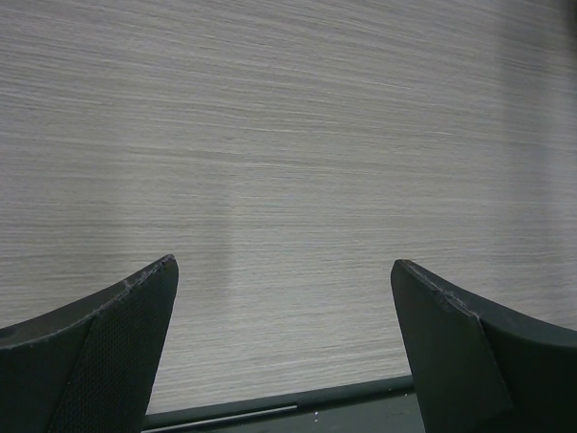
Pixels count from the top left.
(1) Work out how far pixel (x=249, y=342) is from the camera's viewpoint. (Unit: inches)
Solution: Roughly 13.8 in.
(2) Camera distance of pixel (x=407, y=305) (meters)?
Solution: About 0.129 m.
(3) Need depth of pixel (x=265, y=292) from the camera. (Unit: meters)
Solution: I'd estimate 0.361 m.
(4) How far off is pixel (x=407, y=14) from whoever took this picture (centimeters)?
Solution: Estimated at 45.6 cm.
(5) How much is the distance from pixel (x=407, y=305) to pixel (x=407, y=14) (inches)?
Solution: About 17.4 in.
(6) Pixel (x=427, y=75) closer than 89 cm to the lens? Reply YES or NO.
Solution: YES
